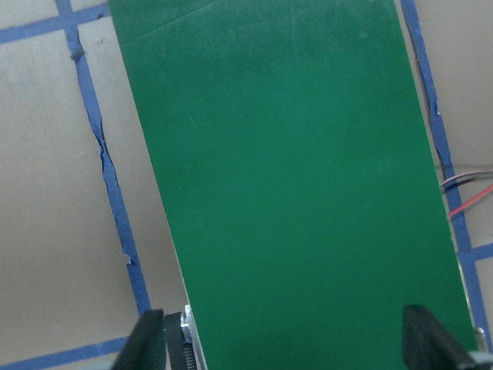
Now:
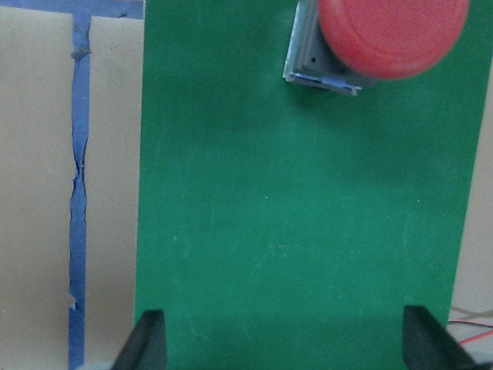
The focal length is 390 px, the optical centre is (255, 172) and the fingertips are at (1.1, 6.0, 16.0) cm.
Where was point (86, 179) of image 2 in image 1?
[110, 151]
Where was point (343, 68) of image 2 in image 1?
out of view
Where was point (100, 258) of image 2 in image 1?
[140, 215]
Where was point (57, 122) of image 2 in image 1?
[75, 113]
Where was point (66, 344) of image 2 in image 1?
[132, 299]
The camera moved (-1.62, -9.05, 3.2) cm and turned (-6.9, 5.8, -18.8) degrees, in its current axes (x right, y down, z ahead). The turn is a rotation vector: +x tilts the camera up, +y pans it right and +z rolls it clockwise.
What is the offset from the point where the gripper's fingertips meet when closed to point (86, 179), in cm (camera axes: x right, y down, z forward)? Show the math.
Match in image 1: (110, 151)
Lens distortion: small
With the camera's turn undone = (110, 151) rotated by (6.9, -5.8, 18.8) degrees = (84, 47)
Disparity in y = 47 − 179 = -132 px
Pixels from centre = 47 − 172 = -125 px
Depth = (focal length × move down − pixels from centre × move ahead) / disparity = (390 × (-9.05) − (-125) × 3.2) / (-132) = (-3529.5 − (-400)) / (-132) = -3129.5 / (-132) = 23.7 cm
Right of the camera = (x − centre x) × depth / focal length = (86 − 255) × 23.7 / 390 = -10.3 cm
Down from the camera = (y − centre y) × depth / focal length = (179 − 172) × 23.7 / 390 = 0.4 cm
From the fingertips = (right, down, depth) − fingertips = (-10.3, 0.4, 23.7) − (1.1, 6.0, 16.0) = (-11.4, -5.6, 7.7) cm
Between the fingers? no
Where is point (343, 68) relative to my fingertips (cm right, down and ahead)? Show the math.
Match in image 1: out of view, so can't triangulate
Estimated depth ≈ 14.0 cm
Right of the camera = (x − centre x) × depth / focal length = (343 − 255) × 14.0 / 390 = 3.2 cm
Down from the camera = (y − centre y) × depth / focal length = (68 − 172) × 14.0 / 390 = -3.7 cm
From the fingertips = (right, down, depth) − fingertips = (3.2, -3.7, 14.0) − (1.1, 6.0, 16.0) = (2.1, -9.7, -2.0) cm
Between the fingers? no
